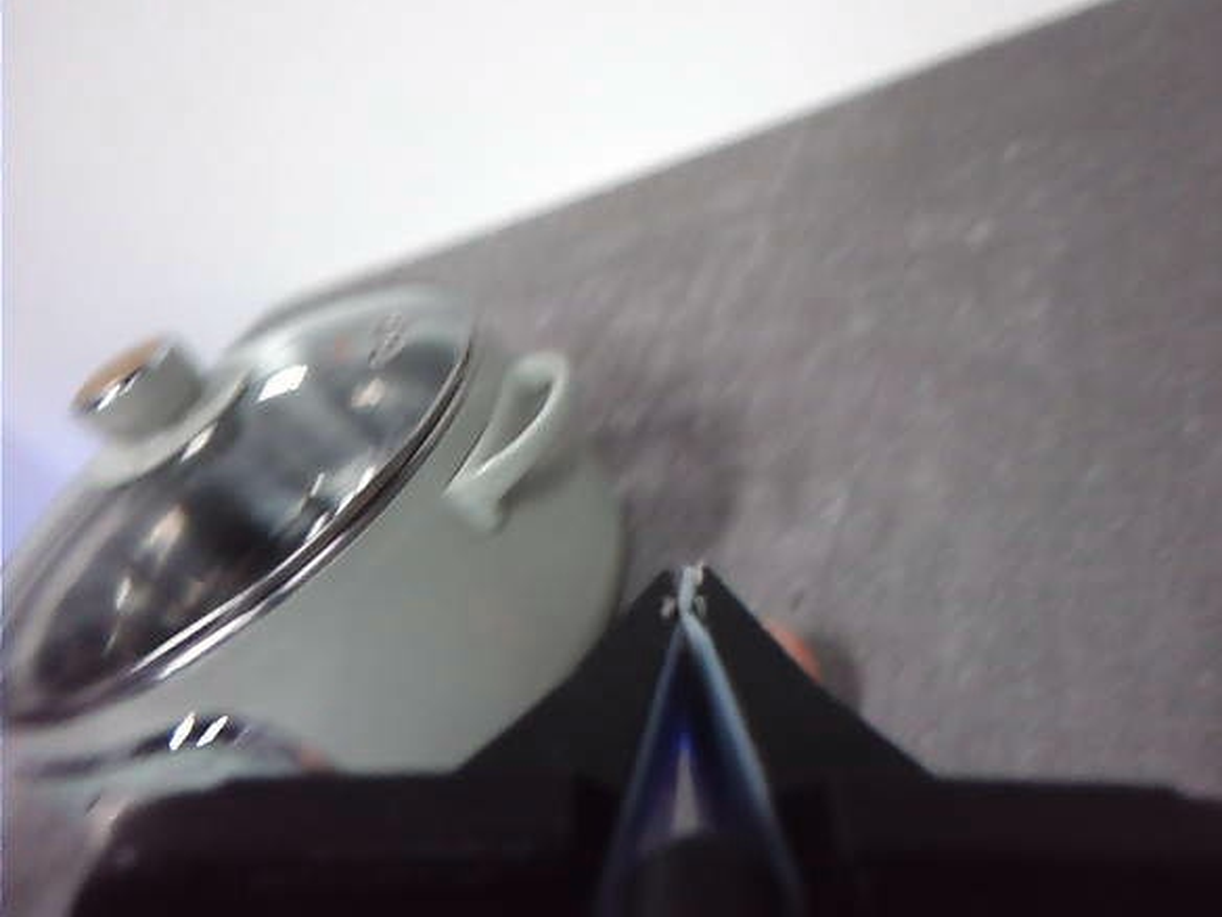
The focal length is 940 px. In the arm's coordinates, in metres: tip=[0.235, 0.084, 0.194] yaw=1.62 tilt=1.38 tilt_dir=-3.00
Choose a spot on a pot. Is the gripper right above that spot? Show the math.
Pot: pixel (461, 604)
Going straight down, the gripper lands: below the image
Gap right in the image ≈ -0.128 m
Gap up in the image ≈ 0.139 m
Image right, in the arm's axes = (cos(yaw), sin(yaw)) = (cos(1.62), sin(1.62)) = (-0.049, 0.999)
Image up, in the arm's axes = (-sin(yaw), cos(yaw)) = (-0.999, -0.049)
Move = gap right · image right + gap up · image up = -0.128 · (-0.049, 0.999) + 0.139 · (-0.999, -0.049) = (-0.133, -0.135) m
Target = tip + move = (0.235, 0.084) + (-0.133, -0.135) = (0.102, -0.051) m
Length of the move = √((-0.133)² + (-0.135)²) = 0.190 m
Lined up (within 0.02 m)? 0.190 ≥ 0.02, so no
